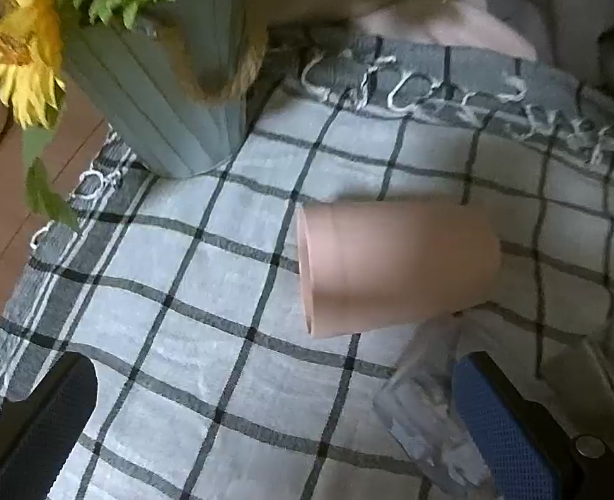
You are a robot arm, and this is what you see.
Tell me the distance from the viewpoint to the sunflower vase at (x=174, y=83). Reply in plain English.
The distance from the camera to the sunflower vase at (x=174, y=83) is 235 mm.

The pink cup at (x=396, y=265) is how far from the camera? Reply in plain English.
The estimated depth of the pink cup at (x=396, y=265) from the camera is 210 mm.

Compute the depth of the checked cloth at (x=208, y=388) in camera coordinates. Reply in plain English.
Looking through the camera, the checked cloth at (x=208, y=388) is about 241 mm away.

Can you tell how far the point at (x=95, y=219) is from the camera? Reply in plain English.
The point at (x=95, y=219) appears at a camera distance of 312 mm.

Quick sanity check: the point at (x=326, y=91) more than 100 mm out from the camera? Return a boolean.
true

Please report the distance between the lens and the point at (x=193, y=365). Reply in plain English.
In camera coordinates, the point at (x=193, y=365) has a depth of 249 mm.

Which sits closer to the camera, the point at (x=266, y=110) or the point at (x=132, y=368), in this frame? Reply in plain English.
Of the point at (x=266, y=110) and the point at (x=132, y=368), the one in front from the camera's view is the point at (x=132, y=368).

